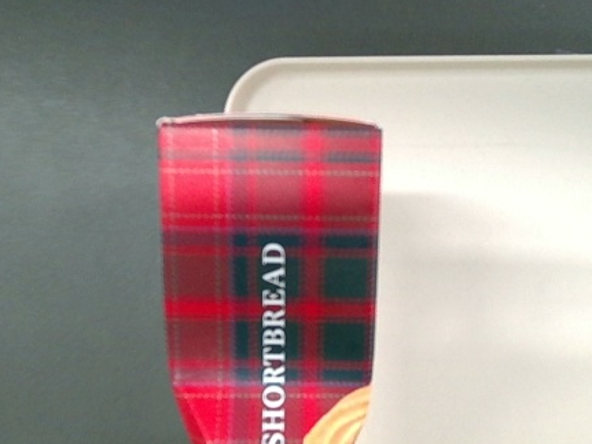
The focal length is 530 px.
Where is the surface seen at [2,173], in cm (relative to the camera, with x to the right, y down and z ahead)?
(-16.5, -2.6, 31.3)

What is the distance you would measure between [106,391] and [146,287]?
0.069 metres

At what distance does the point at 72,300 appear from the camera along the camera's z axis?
0.318 m

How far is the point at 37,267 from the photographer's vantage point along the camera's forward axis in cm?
31.6

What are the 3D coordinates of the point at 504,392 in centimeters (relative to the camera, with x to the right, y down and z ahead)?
(13.4, 10.9, 32.7)

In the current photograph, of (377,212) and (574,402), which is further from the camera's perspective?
(574,402)

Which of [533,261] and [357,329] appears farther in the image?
[533,261]

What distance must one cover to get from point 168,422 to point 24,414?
0.086 m

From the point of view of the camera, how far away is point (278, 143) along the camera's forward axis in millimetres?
100

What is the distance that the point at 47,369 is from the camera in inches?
12.62

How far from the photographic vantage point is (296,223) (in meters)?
0.102

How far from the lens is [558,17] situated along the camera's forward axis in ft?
1.031

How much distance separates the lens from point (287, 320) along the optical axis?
0.343 feet

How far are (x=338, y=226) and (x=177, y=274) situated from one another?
32 millimetres

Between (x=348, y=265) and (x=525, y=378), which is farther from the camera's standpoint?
(x=525, y=378)

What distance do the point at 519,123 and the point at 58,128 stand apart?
0.267 metres

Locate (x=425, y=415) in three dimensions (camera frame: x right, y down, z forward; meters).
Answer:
(0.083, 0.124, 0.327)

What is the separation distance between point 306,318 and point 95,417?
0.889ft

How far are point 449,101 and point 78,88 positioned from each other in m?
0.211

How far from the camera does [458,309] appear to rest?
1.059 feet

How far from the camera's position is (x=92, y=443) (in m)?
0.324
